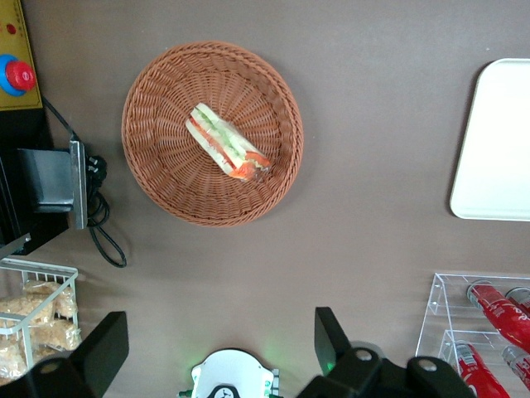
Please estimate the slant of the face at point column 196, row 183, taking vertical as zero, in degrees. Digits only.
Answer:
90
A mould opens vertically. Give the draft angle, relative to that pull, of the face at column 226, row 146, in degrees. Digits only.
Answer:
48
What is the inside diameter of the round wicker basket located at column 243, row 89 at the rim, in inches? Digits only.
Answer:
10.7
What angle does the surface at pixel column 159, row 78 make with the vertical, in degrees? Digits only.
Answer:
33
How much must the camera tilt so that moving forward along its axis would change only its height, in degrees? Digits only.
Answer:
19
